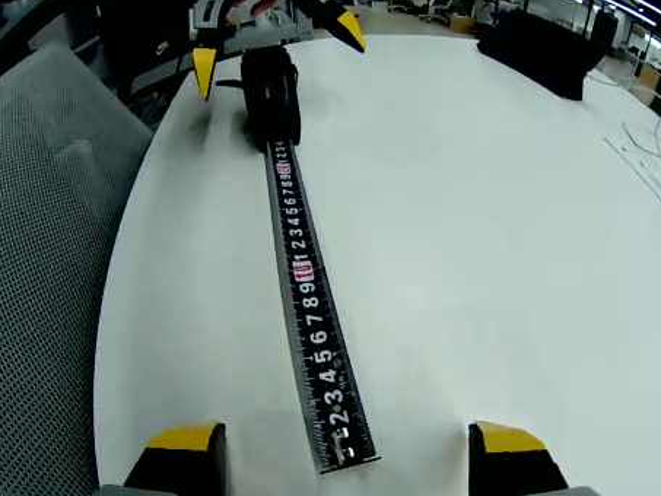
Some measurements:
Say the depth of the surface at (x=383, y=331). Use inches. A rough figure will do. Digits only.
6
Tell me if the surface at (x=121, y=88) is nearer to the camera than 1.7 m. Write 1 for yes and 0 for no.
1
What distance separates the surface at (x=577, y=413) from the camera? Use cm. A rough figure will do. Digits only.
11
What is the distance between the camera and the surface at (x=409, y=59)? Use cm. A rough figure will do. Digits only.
42
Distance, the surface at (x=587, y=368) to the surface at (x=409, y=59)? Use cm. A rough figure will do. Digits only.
48
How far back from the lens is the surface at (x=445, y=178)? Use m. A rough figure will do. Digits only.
0.23
